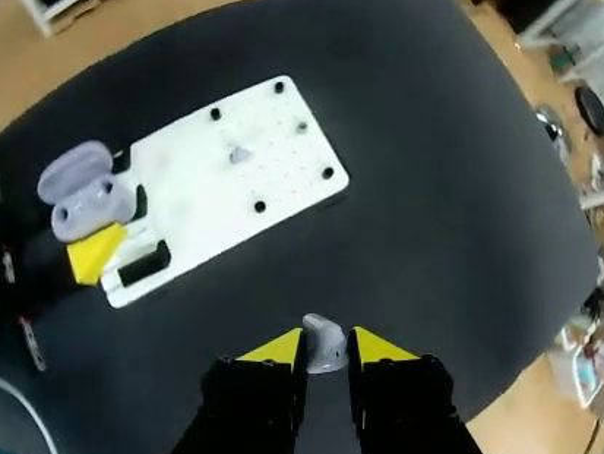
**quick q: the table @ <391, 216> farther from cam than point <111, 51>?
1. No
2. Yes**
1

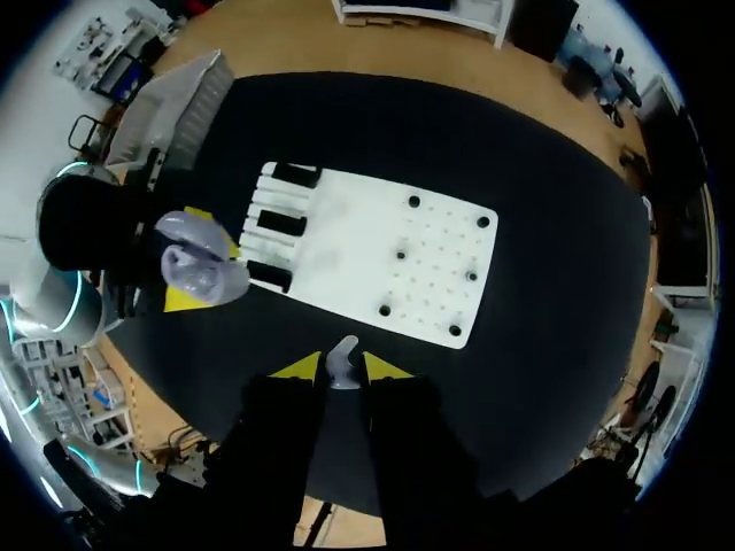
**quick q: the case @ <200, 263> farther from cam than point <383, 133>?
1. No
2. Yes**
1

